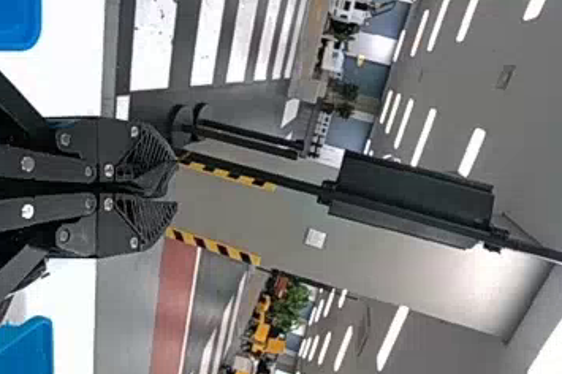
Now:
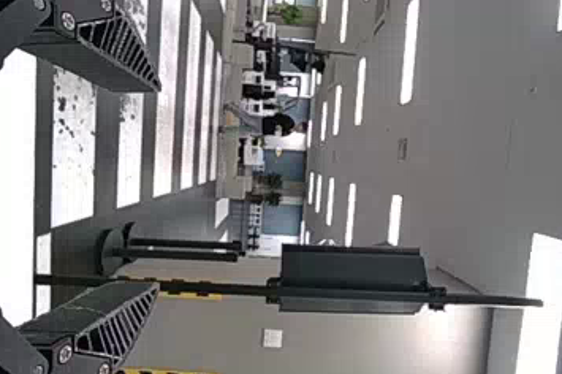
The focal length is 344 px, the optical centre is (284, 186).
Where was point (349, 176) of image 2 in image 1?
[431, 100]
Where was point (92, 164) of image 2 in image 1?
[172, 33]
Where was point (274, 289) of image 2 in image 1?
[328, 191]
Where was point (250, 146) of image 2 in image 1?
[332, 49]
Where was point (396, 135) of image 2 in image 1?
[502, 60]
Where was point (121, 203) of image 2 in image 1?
[194, 81]
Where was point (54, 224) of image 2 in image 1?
[133, 87]
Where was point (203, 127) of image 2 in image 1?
[286, 18]
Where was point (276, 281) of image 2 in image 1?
[331, 184]
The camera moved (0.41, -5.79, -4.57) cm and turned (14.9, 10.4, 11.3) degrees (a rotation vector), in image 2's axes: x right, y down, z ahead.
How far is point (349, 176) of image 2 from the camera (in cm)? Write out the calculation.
Same point in image 1: (431, 100)
Lens distortion: small
Corrected for the turn = (431, 100) rotated by (-14.9, -10.4, -11.3) degrees = (349, 174)
Shift in y = 174 - 176 = -2 px, too small to triangulate
Estimated depth ~ 692.1 cm
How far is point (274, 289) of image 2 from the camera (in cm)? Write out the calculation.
Same point in image 1: (328, 191)
Lens distortion: small
Corrected for the turn = (328, 191) rotated by (-14.9, -10.4, -11.3) degrees = (275, 279)
Shift in y = 279 - 289 = -10 px
Pixels from centre = 279 - 186 = 93 px
Depth = (focal length * move down - pixels from centre * move ahead) / shift = (344 * (-5.79) - 93 * (-4.57)) / (-10) = (-1991.76 - (-425.01)) / (-10) = -1566.75 / (-10) = 156.7 cm
